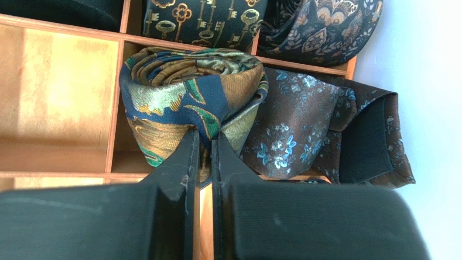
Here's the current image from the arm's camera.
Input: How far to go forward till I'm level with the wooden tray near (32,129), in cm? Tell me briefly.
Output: 3.0 centimeters or so.
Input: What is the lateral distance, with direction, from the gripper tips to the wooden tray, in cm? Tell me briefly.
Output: Just about 12.3 centimeters left.
